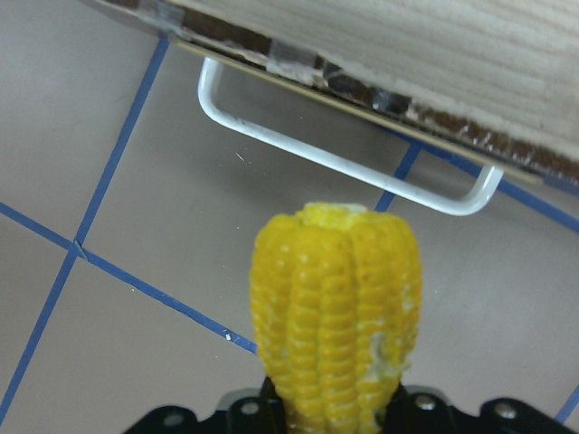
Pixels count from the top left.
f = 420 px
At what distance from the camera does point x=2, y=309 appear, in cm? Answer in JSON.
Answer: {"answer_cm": 43}
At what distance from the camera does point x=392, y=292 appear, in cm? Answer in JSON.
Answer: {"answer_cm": 11}
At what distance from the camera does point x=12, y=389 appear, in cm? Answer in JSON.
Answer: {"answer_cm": 44}
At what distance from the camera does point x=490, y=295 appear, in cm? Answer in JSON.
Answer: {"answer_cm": 38}
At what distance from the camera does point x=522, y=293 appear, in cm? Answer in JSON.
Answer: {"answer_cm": 37}
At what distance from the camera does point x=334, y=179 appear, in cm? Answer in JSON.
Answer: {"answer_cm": 38}
